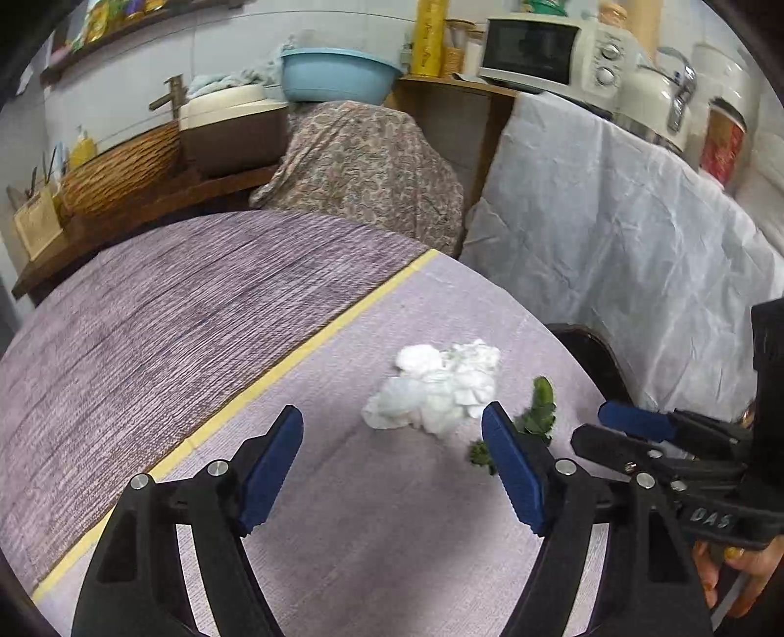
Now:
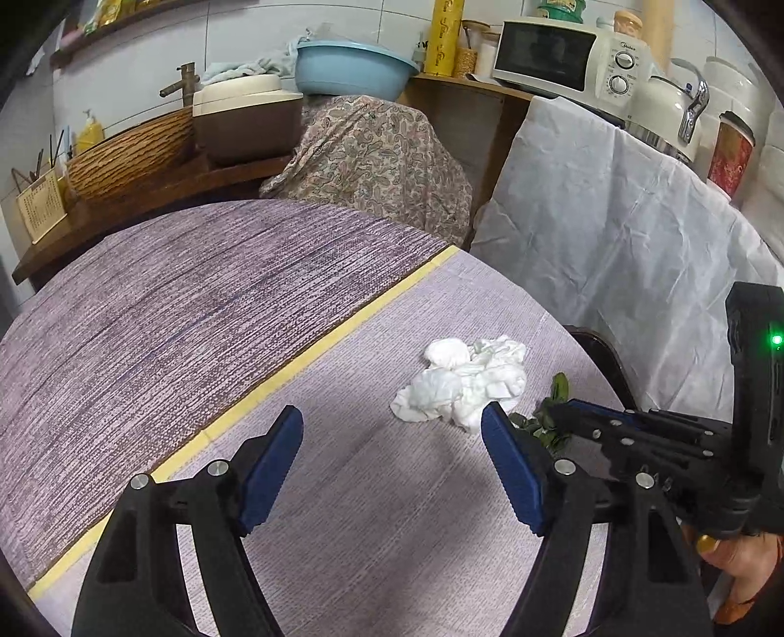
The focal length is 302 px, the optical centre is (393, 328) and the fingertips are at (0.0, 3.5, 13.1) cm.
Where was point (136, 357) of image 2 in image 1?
[127, 370]
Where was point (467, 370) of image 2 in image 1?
[435, 377]
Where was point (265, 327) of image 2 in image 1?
[245, 338]
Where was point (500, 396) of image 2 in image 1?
[467, 403]
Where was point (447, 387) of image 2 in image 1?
[413, 395]
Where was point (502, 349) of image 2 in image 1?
[471, 354]
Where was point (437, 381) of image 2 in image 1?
[403, 389]
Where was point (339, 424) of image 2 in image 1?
[313, 431]
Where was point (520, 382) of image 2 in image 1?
[487, 388]
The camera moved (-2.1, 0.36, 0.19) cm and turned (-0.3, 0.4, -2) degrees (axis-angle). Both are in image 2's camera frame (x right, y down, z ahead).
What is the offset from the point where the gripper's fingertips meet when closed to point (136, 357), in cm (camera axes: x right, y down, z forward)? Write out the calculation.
Match in image 1: (127, 370)
Lens distortion: too large to triangulate
Estimated depth ~ 17.1 cm
Right of the camera ~ -20.1 cm
Down from the camera ~ 2.3 cm
From the fingertips = (right, down, depth) - fingertips = (-20.1, 2.3, 17.1) - (0.0, 3.5, 13.1) = (-20.1, -1.2, 4.0) cm
Is that point where the fingertips would close? no
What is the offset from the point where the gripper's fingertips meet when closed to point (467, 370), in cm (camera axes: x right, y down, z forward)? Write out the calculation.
Match in image 1: (435, 377)
Lens distortion: small
Without the rotation = (435, 377) rotated by (0.3, -0.4, 2) degrees = (431, 377)
Shift in x = 431 - 467 = -36 px
Pixels from centre = 431 - 393 = 38 px
Depth = (focal length * move right - pixels from centre * move ahead) / shift = (302 * (-2.1) - 38 * 0.19) / (-36) = (-634.2 - 7.22) / (-36) = -641.42 / (-36) = 17.8 cm
Right of the camera ~ 4.5 cm
Down from the camera ~ 2.6 cm
From the fingertips = (right, down, depth) - fingertips = (4.5, 2.6, 17.8) - (0.0, 3.5, 13.1) = (4.5, -0.9, 4.7) cm
Is that point where the fingertips would close? no
